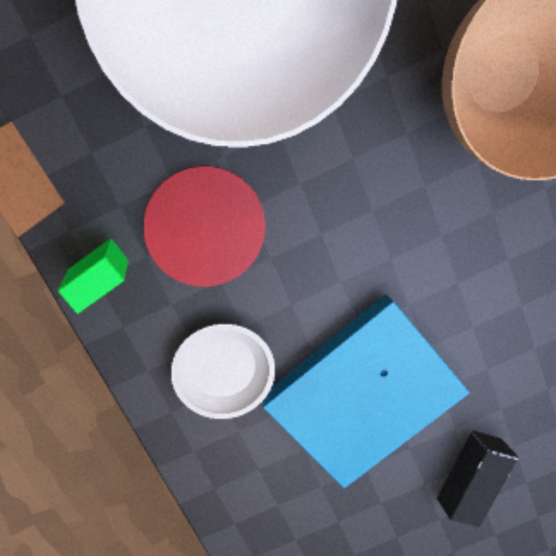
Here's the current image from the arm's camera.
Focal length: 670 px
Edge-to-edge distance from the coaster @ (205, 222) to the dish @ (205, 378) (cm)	2.9
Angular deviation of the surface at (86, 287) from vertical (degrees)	90
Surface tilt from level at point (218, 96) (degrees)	35
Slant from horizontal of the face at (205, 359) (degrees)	0
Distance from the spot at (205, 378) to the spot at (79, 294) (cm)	12.8
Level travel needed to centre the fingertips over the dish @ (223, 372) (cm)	13.8
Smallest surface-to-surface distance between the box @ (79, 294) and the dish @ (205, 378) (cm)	7.0
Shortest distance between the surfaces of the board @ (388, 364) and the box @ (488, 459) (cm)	4.2
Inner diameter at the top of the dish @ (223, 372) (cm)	7.0
